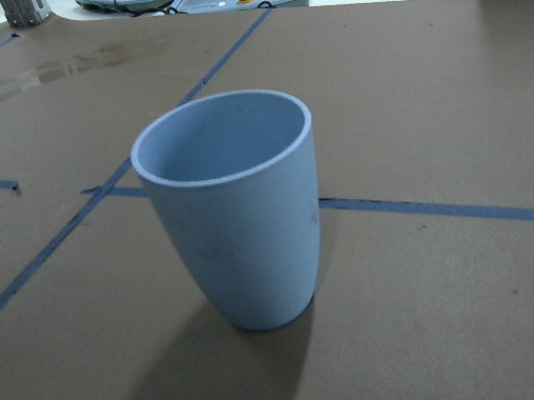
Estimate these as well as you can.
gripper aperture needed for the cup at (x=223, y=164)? About 73 mm.
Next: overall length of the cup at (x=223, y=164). About 120 mm.
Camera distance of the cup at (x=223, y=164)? About 267 mm.
